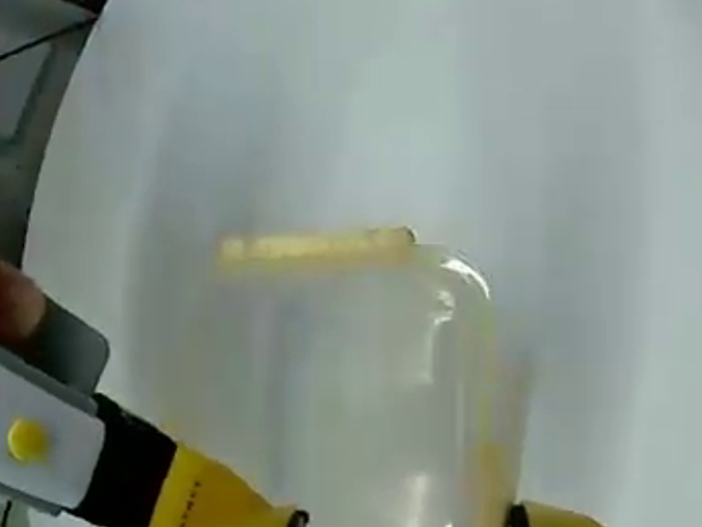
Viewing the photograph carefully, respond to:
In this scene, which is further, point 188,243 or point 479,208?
point 188,243

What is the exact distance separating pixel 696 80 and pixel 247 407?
307mm

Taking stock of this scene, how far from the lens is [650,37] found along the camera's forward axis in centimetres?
17.9

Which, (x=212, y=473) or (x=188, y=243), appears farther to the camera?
(x=188, y=243)

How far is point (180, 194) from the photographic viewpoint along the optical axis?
0.804ft

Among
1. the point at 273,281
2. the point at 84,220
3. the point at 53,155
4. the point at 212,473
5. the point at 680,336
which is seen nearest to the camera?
the point at 212,473

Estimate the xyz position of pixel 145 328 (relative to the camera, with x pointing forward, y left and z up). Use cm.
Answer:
(23.7, 12.5, -3.5)

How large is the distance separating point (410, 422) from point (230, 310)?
108 mm

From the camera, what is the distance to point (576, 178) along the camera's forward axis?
0.180 m

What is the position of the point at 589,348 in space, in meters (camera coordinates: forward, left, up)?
(0.166, -0.104, -0.036)

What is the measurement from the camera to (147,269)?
0.244 meters

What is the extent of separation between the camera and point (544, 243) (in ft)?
0.590

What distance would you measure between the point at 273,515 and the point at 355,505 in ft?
0.349

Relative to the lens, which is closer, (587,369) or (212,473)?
(212,473)

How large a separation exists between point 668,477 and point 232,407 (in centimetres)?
22.3

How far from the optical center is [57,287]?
0.272m

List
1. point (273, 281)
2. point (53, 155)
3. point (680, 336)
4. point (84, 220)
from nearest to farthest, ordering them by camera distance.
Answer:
1. point (680, 336)
2. point (273, 281)
3. point (84, 220)
4. point (53, 155)

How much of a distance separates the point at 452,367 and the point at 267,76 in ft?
0.644

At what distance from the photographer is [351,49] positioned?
0.228m

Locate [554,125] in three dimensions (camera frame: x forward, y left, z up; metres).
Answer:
(0.187, -0.097, 0.071)

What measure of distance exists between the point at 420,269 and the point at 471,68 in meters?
0.112

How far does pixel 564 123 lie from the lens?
0.610 feet

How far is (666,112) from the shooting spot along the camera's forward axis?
17.1 centimetres
